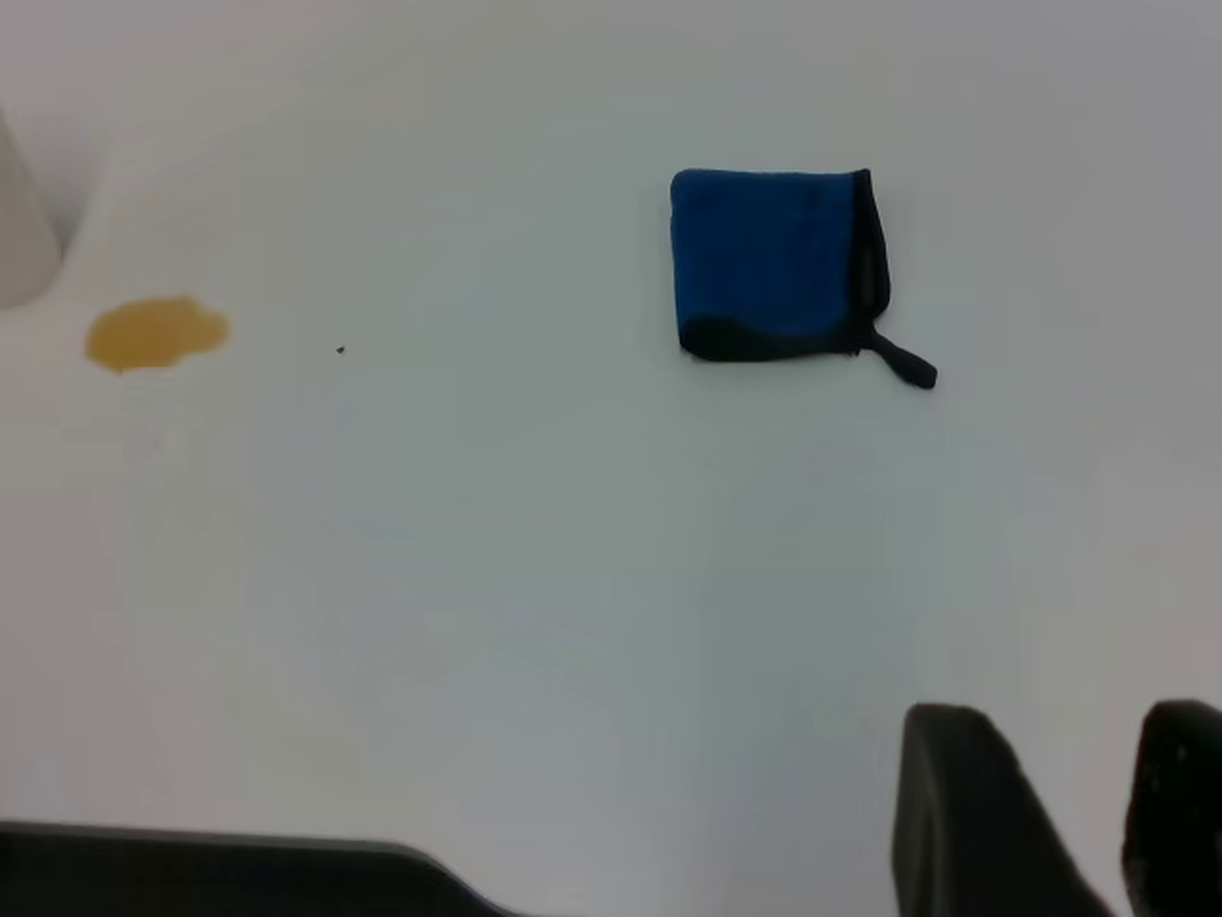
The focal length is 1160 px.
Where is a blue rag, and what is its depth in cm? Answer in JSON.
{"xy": [774, 262], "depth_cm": 59.7}
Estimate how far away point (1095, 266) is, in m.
0.611
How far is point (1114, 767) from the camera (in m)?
0.473
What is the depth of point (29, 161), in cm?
66.2
